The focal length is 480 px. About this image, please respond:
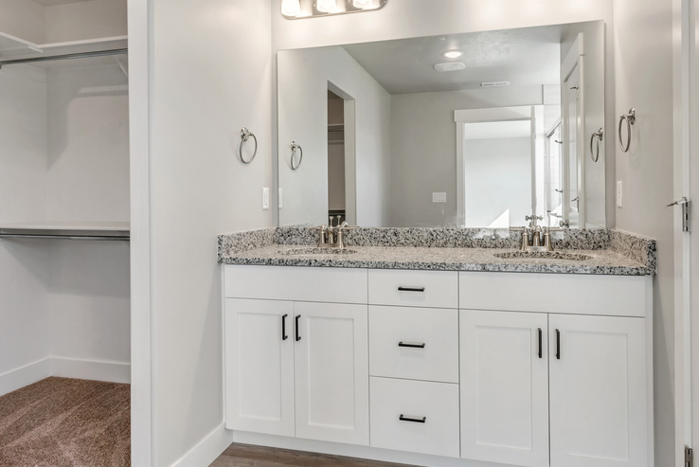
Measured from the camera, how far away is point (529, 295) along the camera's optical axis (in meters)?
1.78

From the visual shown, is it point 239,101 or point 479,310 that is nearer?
point 479,310

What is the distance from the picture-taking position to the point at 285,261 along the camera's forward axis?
2083 millimetres

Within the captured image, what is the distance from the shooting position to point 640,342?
168cm

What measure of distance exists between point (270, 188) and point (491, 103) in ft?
4.09

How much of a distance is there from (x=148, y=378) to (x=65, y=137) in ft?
6.36

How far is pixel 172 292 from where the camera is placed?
187 centimetres

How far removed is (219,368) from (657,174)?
1.91 metres

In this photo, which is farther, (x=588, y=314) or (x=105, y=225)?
(x=105, y=225)

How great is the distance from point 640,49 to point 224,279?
193 centimetres

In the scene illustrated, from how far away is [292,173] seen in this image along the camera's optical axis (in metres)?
2.62

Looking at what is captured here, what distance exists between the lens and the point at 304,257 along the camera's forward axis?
214cm

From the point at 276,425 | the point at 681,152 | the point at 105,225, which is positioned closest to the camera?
the point at 681,152

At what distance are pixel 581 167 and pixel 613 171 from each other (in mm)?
172

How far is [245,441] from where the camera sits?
7.44 feet

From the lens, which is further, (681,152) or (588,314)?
(588,314)

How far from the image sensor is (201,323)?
2.06 m

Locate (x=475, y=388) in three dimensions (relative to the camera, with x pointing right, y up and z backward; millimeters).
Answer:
(495, -599, -1866)

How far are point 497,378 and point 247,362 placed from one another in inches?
42.2

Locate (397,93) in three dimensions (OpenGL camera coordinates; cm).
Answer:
(25, 74, -245)

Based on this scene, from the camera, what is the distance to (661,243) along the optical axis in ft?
5.05

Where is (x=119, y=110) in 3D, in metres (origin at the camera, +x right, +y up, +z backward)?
(-1.36, 0.74, -2.89)

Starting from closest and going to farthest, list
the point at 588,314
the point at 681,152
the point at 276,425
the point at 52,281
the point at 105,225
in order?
1. the point at 681,152
2. the point at 588,314
3. the point at 276,425
4. the point at 105,225
5. the point at 52,281
